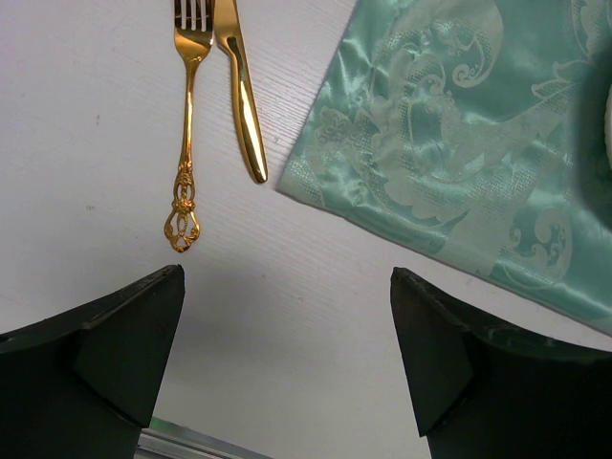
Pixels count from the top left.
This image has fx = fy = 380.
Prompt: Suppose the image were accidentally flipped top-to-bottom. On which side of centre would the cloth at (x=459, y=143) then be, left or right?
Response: right

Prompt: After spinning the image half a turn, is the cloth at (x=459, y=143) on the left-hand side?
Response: yes

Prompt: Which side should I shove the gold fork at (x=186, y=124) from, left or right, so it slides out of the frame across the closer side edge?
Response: right

